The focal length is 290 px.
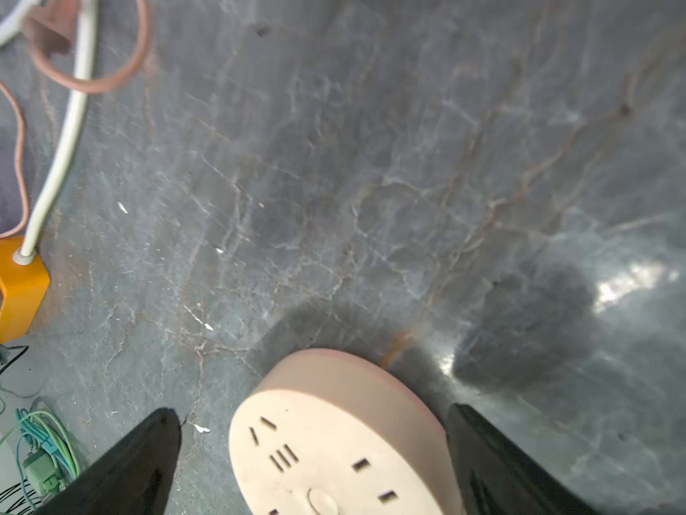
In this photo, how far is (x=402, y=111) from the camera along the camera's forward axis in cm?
9.4

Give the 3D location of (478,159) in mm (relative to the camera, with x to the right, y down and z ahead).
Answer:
(39, -27, 90)

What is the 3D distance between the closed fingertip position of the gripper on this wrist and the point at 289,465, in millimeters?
40

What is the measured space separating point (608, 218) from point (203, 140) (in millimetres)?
147

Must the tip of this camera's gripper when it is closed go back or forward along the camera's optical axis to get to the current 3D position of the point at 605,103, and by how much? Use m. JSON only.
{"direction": "back", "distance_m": 0.017}

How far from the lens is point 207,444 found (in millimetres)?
197

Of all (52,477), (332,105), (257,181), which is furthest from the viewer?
(52,477)

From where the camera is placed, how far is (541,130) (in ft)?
0.27

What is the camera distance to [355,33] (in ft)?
0.30

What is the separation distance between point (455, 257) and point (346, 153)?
0.165 feet

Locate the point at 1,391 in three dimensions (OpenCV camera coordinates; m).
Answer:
(-0.598, 0.220, 0.442)

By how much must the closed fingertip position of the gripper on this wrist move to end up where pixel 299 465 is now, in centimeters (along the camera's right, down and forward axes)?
(-0.7, 2.8, 2.1)

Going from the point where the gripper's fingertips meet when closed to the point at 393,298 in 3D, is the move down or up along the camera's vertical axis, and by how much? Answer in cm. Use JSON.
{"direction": "up", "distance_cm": 3.5}

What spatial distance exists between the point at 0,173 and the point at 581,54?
15.68 inches

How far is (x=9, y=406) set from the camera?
44.5 cm

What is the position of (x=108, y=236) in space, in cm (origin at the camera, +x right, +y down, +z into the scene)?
(-16.1, -1.4, 18.0)

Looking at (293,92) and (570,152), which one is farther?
(293,92)

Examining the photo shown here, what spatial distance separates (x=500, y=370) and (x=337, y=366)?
2.25 inches

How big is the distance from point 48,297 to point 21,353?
170 millimetres

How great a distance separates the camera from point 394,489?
3.88 inches

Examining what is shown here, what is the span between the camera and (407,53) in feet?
0.29

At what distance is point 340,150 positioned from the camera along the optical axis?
0.10m

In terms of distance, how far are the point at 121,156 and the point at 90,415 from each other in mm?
289

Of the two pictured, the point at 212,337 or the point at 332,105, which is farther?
the point at 212,337

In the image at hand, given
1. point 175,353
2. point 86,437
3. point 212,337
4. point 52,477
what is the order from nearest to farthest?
point 212,337, point 175,353, point 86,437, point 52,477

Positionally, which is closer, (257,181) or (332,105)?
(332,105)

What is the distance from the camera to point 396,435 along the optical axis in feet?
0.32
